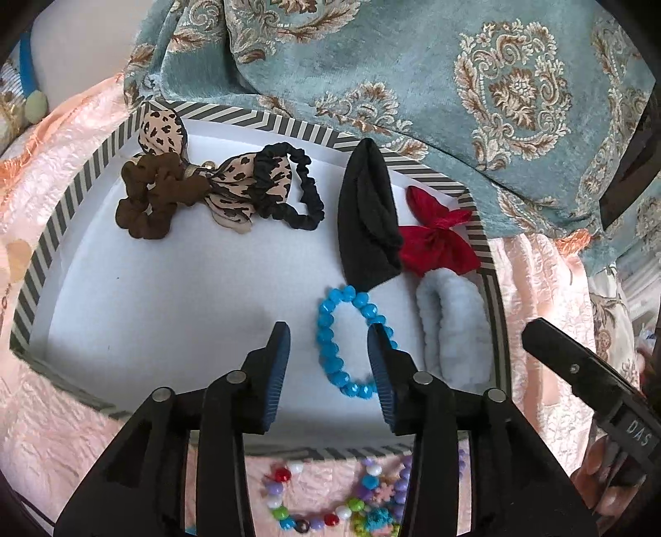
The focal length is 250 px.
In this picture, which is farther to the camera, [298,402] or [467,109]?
[467,109]

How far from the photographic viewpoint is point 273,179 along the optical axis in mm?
164

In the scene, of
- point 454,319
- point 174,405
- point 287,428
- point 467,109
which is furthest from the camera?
point 467,109

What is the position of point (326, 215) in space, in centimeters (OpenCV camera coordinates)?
(-0.1, -4.3, 19.2)

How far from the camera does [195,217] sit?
0.16 m

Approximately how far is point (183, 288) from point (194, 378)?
0.178ft

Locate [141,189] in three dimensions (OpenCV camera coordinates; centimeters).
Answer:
(-11.6, -5.1, 12.2)

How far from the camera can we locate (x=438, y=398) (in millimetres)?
66

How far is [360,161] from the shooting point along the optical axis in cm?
16.9

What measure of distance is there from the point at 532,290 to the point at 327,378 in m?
0.24

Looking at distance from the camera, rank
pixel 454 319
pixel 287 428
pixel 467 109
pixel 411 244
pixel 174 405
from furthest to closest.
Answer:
pixel 467 109 → pixel 411 244 → pixel 454 319 → pixel 287 428 → pixel 174 405

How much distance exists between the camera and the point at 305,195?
18.6 cm

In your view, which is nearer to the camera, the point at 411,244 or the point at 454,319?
the point at 454,319

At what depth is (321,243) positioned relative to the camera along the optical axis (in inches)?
7.10

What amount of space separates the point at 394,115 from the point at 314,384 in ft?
0.88

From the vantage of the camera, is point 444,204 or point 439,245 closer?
point 439,245

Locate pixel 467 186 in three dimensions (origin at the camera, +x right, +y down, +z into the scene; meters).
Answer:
(0.177, -0.106, 0.274)

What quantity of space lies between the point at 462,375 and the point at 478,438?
9.4 centimetres

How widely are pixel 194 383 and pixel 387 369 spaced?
0.335ft

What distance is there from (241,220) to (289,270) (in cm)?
4.8

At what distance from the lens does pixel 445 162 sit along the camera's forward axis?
0.855 ft

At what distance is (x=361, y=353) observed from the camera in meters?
0.15

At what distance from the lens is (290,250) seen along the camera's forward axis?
170 millimetres
